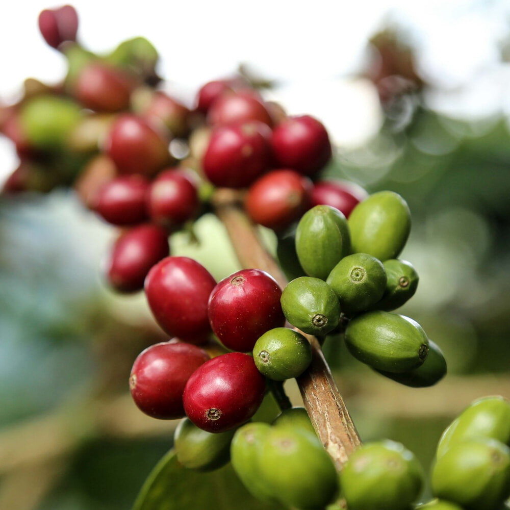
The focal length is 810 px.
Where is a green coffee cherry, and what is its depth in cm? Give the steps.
Position in the image: (387, 341)
Opposite edges: (345, 331), (428, 352)
Span in pixels = √((428 - 345)² + (352 - 331)²) = 86 px
Physical span ≈ 1.4 cm
Distance = focal length × physical span / span in pixels = 810 × 1.4 / 86 = 13.2 cm
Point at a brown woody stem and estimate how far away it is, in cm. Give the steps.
Position in the image: (318, 370)
Opposite edges: (222, 188), (349, 454)
Span in pixels = √((349 - 222)² + (454 - 188)²) = 295 px
Physical span ≈ 4.8 cm
Distance = focal length × physical span / span in pixels = 810 × 4.8 / 295 = 13.2 cm
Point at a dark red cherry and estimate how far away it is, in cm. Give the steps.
Position in the image: (245, 308)
Opposite edges: (224, 345), (266, 273)
Span in pixels = √((266 - 224)² + (345 - 273)²) = 83 px
Physical span ≈ 1.4 cm
Distance = focal length × physical span / span in pixels = 810 × 1.4 / 83 = 13.7 cm
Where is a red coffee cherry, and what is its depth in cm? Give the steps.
Position in the image: (180, 297)
Opposite edges: (169, 256), (194, 342)
Span in pixels = √((194 - 169)² + (342 - 256)²) = 90 px
Physical span ≈ 1.7 cm
Distance = focal length × physical span / span in pixels = 810 × 1.7 / 90 = 15.3 cm
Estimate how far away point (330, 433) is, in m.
0.122
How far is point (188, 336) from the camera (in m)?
0.151
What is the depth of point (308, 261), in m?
0.142
